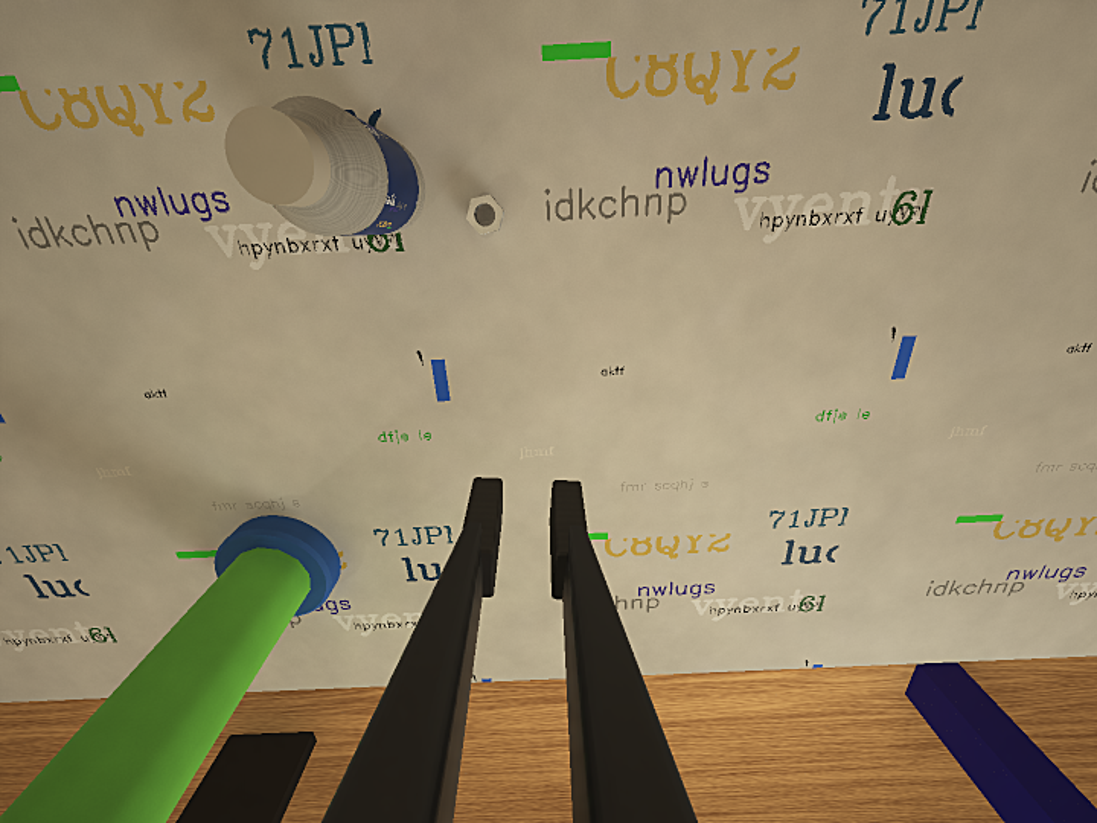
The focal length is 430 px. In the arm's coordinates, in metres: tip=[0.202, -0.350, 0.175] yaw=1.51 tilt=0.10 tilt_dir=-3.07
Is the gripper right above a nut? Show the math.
Nut: pixel (474, 209)
Where the gripper would land: (537, 337)
Error right in the picture ≈ -0.040 m
Error up in the picture ≈ 0.075 m
Picture right, in the arm's axes = (cos(yaw), sin(yaw)) = (cos(1.51), sin(1.51)) = (0.061, 0.998)
Picture up, in the arm's axes = (-sin(yaw), cos(yaw)) = (-0.998, 0.061)
Move = error right × picture right + error up × picture up = -0.040 × (0.061, 0.998) + 0.075 × (-0.998, 0.061) = (-0.077, -0.035) m
Goal = tip + move = (0.202, -0.350) + (-0.077, -0.035) = (0.125, -0.385) m
Length of the move = √((-0.077)² + (-0.035)²) = 0.085 m
Lined up (within 0.02 m)? 0.085 ≥ 0.02, so no
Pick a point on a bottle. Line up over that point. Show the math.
Bottle: pixel (325, 168)
Where the gripper would land: (537, 337)
Error right in the picture ≈ -0.080 m
Error up in the picture ≈ 0.082 m
Picture right, in the arm's axes = (cos(yaw), sin(yaw)) = (cos(1.51), sin(1.51)) = (0.061, 0.998)
Picture up, in the arm's axes = (-sin(yaw), cos(yaw)) = (-0.998, 0.061)
Move = error right × picture right + error up × picture up = -0.080 × (0.061, 0.998) + 0.082 × (-0.998, 0.061) = (-0.087, -0.075) m
Goal = tip + move = (0.202, -0.350) + (-0.087, -0.075) = (0.115, -0.425) m
Length of the move = √((-0.087)² + (-0.075)²) = 0.115 m
Lined up to begin with (within 0.02 m)? 0.115 ≥ 0.02, so no
